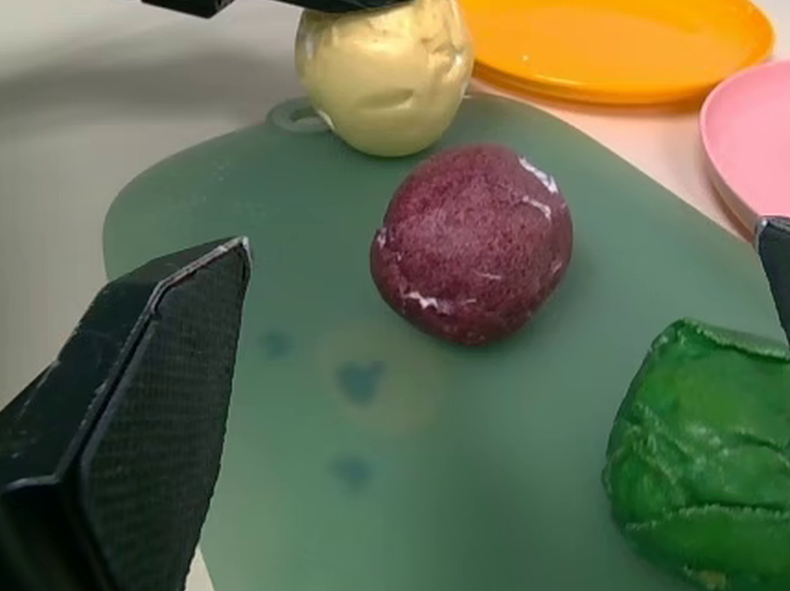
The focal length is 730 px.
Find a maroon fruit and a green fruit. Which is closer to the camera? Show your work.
Maroon fruit: at (472, 245), depth ≈ 20.2 cm
Green fruit: at (722, 490), depth ≈ 14.9 cm
Depths: 14.9 < 20.2
Closer to the camera: green fruit
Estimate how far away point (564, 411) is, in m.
0.213
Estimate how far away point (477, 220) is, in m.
0.204
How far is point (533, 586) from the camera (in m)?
0.170
